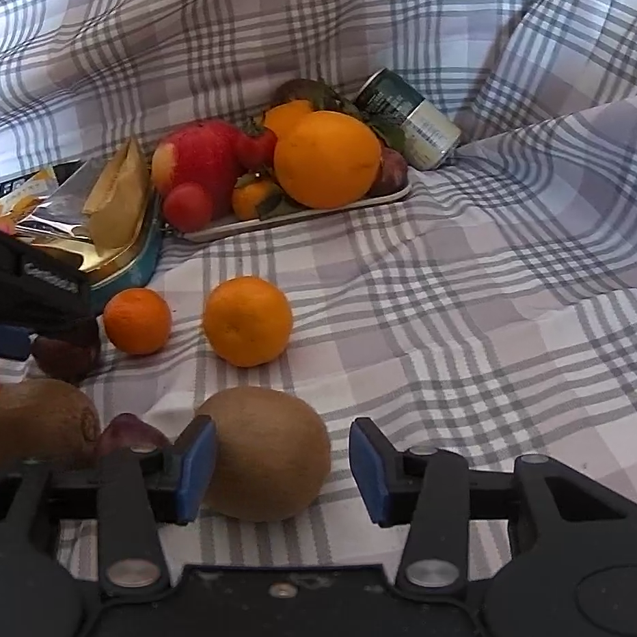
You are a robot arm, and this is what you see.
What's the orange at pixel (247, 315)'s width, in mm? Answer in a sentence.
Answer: The real width of the orange at pixel (247, 315) is roughly 43 millimetres.
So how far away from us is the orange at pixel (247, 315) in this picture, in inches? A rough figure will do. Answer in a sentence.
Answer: In this image, the depth of the orange at pixel (247, 315) is roughly 9 inches.
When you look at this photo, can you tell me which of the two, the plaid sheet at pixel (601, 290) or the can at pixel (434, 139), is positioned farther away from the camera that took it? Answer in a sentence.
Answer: Measured from the camera, the farther of the plaid sheet at pixel (601, 290) and the can at pixel (434, 139) is the can.
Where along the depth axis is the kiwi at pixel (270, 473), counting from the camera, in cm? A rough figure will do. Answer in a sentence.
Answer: In camera coordinates, the kiwi at pixel (270, 473) has a depth of 17 centimetres.
